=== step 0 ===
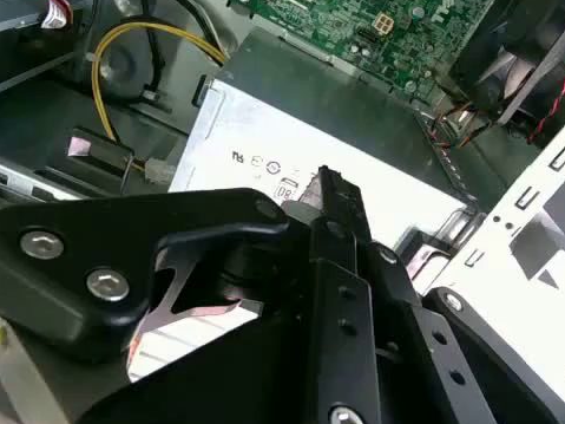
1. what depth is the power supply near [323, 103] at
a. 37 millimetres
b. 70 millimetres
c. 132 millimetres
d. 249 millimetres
d
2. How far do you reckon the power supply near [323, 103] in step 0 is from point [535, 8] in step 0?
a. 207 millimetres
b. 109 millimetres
b
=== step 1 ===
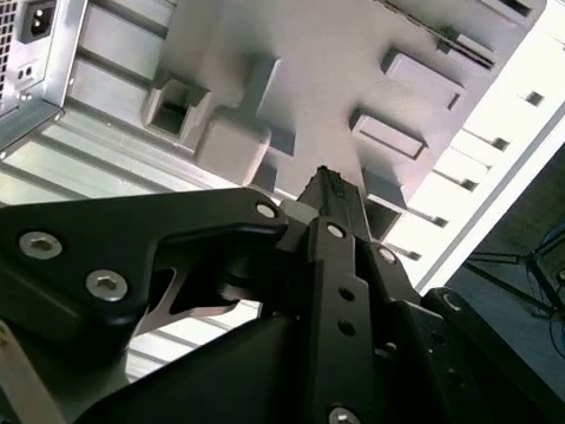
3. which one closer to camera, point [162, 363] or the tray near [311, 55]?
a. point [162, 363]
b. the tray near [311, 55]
b
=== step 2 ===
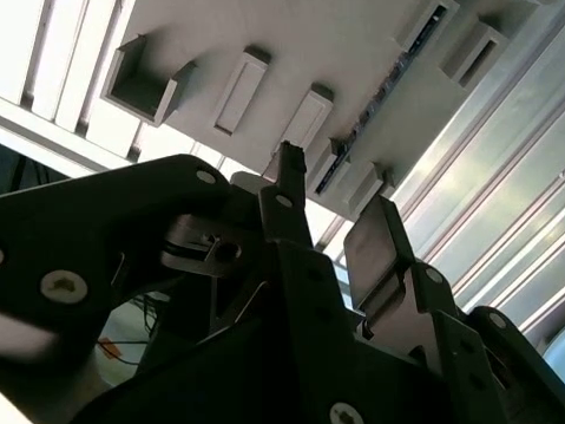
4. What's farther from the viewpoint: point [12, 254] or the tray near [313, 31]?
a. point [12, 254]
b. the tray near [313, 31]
b
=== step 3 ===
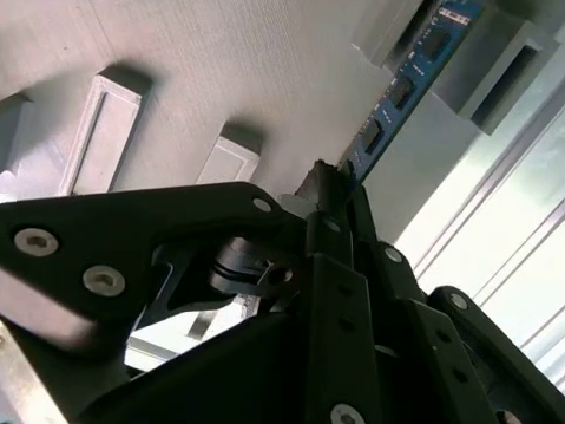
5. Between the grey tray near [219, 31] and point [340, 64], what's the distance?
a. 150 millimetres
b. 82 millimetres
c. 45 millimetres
c
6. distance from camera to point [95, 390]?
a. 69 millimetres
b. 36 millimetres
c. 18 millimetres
a
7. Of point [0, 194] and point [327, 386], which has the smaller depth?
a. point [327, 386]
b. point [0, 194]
a
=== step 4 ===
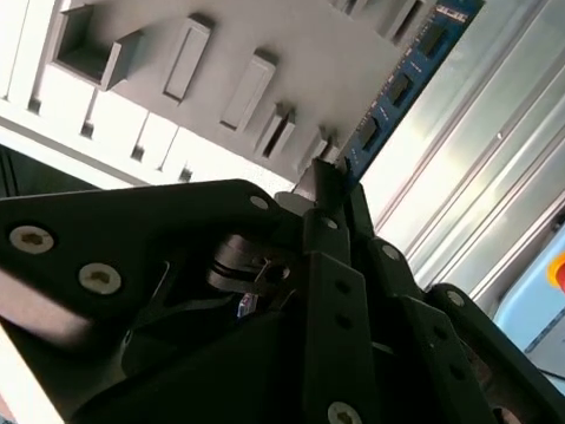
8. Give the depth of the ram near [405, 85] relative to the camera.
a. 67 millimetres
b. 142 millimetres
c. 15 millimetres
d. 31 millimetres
b
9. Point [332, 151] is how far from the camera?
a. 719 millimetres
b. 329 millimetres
b
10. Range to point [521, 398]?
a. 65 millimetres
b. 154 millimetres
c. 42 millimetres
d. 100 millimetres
d
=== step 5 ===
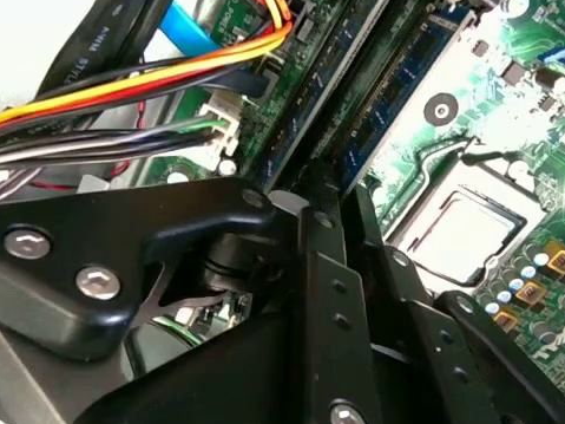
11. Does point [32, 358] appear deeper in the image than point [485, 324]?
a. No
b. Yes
a
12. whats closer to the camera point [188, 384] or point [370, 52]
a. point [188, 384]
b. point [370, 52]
a
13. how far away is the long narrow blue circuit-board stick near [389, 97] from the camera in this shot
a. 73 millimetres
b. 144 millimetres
b
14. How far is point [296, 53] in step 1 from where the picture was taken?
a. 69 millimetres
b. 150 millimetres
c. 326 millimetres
c
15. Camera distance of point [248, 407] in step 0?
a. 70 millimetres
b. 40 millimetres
a
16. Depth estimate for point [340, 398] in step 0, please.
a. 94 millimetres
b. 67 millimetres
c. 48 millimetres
b
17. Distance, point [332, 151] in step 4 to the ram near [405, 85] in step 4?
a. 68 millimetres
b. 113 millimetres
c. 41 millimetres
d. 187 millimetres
d
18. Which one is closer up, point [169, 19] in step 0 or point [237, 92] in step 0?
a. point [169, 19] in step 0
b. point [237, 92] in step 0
b
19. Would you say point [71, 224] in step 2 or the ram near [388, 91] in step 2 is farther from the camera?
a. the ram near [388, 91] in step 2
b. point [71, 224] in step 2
a
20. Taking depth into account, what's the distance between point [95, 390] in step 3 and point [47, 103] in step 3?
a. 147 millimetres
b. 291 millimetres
a
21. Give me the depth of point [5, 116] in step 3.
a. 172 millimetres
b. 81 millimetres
a
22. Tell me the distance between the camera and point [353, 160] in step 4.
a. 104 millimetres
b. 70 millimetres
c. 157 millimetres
c
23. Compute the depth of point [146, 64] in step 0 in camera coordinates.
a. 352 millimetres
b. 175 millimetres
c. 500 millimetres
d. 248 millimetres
a
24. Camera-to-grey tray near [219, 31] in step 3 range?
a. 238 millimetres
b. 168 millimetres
b
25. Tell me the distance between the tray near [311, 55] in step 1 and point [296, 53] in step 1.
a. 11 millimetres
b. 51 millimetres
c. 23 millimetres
a
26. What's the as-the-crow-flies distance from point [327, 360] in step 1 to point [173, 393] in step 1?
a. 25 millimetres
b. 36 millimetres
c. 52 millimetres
a
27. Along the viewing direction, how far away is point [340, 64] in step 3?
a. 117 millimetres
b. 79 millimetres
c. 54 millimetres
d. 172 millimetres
d
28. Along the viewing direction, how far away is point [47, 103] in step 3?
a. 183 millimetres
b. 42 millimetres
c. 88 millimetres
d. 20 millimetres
a
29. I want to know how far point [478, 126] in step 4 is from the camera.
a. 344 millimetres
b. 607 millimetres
a
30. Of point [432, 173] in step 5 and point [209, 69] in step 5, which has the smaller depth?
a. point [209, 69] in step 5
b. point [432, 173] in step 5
a
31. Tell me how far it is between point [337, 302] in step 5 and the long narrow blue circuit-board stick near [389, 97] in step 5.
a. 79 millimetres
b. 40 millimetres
a
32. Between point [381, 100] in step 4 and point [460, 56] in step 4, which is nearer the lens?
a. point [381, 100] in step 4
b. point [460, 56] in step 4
a
